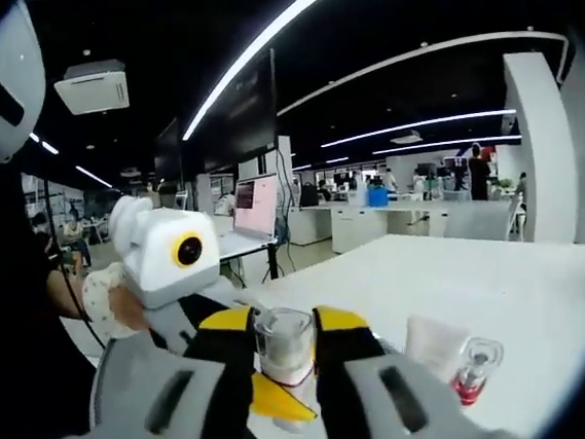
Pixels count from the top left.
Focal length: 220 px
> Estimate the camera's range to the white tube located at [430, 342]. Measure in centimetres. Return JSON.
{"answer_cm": 13}
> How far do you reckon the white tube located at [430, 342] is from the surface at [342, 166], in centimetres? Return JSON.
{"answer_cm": 567}
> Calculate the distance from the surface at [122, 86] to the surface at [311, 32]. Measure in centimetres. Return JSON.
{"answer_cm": 222}
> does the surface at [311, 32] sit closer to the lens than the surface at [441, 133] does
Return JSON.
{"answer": true}
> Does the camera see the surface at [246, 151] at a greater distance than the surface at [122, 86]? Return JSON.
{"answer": false}
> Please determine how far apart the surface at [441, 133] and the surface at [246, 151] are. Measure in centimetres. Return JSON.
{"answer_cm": 547}
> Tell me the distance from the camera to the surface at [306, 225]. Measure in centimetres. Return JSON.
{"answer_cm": 395}
